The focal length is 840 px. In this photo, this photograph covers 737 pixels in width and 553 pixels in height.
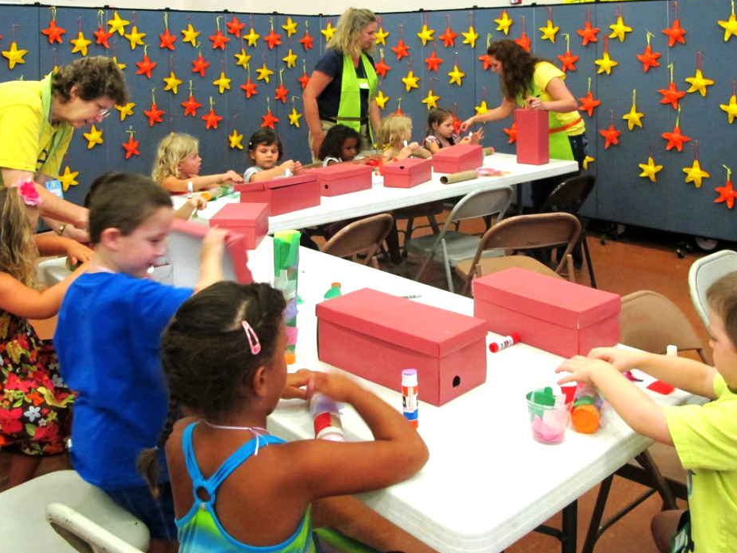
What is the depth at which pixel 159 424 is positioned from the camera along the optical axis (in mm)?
1868

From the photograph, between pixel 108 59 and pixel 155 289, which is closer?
pixel 155 289

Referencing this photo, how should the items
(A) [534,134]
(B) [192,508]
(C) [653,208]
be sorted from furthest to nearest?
(C) [653,208] → (A) [534,134] → (B) [192,508]

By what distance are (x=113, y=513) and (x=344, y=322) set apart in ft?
2.13

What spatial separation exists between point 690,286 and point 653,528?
69cm

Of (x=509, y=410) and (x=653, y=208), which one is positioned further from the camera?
(x=653, y=208)

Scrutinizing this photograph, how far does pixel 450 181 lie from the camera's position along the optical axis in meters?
4.23

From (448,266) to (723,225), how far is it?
2358 millimetres

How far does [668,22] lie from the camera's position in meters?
5.31

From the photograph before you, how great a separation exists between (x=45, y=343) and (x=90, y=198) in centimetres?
58

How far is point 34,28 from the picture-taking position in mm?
5847

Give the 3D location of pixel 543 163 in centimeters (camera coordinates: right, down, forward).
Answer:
(99, -64, 478)

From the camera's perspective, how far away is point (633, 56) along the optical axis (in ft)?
18.2

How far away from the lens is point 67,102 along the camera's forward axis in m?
2.88

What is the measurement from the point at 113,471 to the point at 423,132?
5.50 meters

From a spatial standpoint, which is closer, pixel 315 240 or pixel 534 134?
pixel 534 134

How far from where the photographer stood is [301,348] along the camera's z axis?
2.07m

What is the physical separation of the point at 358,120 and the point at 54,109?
2.61 m

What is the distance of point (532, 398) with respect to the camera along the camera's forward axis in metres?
1.60

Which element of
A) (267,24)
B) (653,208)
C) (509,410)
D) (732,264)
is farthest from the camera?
(267,24)

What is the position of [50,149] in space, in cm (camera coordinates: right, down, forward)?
(-115, -46, 305)

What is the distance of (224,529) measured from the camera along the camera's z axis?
1.36 metres

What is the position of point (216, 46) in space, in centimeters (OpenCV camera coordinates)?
(-121, -182, 668)
